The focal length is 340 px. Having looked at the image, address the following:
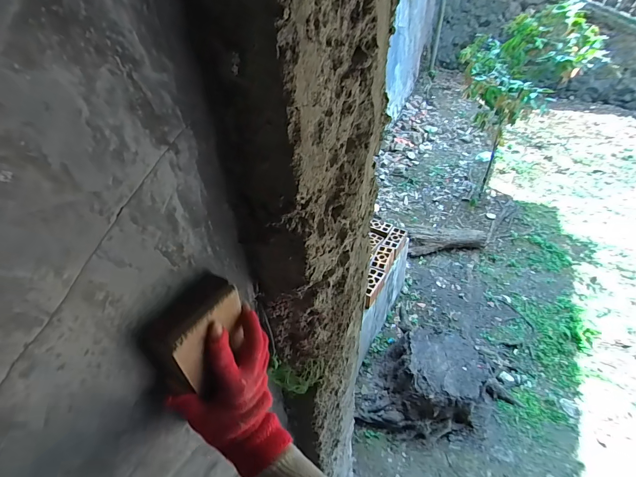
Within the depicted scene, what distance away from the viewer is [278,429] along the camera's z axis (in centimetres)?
38.5

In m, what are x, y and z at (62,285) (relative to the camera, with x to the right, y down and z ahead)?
(-0.183, 0.034, 0.242)

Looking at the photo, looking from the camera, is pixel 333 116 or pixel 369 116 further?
pixel 369 116

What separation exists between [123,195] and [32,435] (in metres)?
0.193

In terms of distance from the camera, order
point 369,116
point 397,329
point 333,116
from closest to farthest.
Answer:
point 333,116 < point 369,116 < point 397,329

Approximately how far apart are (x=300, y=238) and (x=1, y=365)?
0.256 meters

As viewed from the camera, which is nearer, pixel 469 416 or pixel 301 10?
pixel 301 10

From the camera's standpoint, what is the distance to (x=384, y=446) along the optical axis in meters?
2.222

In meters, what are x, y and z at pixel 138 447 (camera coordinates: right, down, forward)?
(-0.192, 0.224, 0.362)

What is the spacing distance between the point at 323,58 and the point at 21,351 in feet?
1.025

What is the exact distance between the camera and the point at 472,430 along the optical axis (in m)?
2.255

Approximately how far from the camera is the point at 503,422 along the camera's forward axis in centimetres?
233.0

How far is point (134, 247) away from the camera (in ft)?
0.930

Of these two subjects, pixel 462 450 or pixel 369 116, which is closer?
pixel 369 116

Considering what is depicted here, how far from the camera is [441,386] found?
2165 mm

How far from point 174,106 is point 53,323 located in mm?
187

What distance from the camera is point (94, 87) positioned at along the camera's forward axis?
0.222m

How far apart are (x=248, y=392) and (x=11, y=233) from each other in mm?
261

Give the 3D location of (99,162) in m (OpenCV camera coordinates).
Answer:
(-0.154, -0.053, 0.239)

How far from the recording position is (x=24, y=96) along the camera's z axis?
0.192m

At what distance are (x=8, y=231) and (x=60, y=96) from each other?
3.44 inches

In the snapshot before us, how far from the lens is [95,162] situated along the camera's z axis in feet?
0.774

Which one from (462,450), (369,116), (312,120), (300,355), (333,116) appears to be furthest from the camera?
(462,450)
